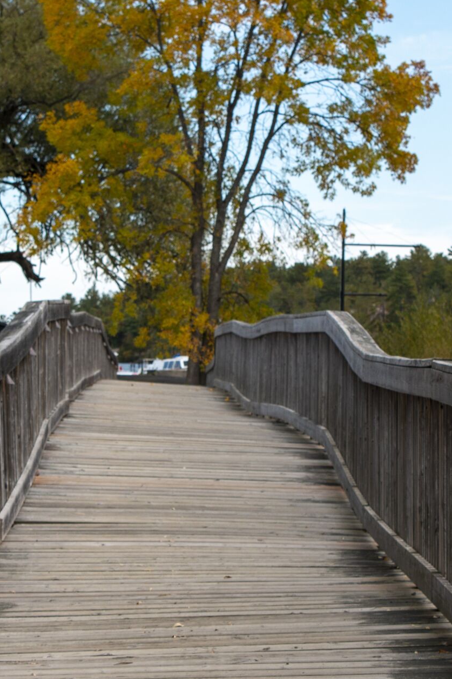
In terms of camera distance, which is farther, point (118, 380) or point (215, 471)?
point (118, 380)

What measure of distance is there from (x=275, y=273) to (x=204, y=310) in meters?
46.5

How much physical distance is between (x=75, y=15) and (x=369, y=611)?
1944 centimetres

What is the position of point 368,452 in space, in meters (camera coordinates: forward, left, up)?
(7.75, -0.87, -0.70)

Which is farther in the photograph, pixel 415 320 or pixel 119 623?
pixel 415 320

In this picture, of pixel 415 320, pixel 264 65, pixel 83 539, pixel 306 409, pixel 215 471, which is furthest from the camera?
pixel 264 65

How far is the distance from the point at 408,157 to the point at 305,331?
1353cm

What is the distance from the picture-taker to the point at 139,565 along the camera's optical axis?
640cm

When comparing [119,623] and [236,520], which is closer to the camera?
[119,623]

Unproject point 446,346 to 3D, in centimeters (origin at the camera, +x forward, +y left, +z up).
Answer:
(1361, -237, -8)

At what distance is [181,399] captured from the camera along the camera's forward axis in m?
15.2

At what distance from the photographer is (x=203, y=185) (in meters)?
24.6

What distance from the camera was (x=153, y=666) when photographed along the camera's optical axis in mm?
4694

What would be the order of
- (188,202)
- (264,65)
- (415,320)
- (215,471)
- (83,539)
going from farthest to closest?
(188,202) > (264,65) > (415,320) > (215,471) > (83,539)

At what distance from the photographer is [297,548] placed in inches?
270

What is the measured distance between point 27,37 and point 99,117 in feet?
8.50

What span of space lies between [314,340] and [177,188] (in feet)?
57.2

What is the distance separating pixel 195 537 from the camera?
7.10m

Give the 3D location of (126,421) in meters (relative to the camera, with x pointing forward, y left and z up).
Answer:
(11.98, 0.96, -0.79)

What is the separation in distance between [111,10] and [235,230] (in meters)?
4.83

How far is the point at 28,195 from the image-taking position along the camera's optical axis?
29979 millimetres

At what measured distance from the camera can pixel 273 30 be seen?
852 inches

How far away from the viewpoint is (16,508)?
7.52m
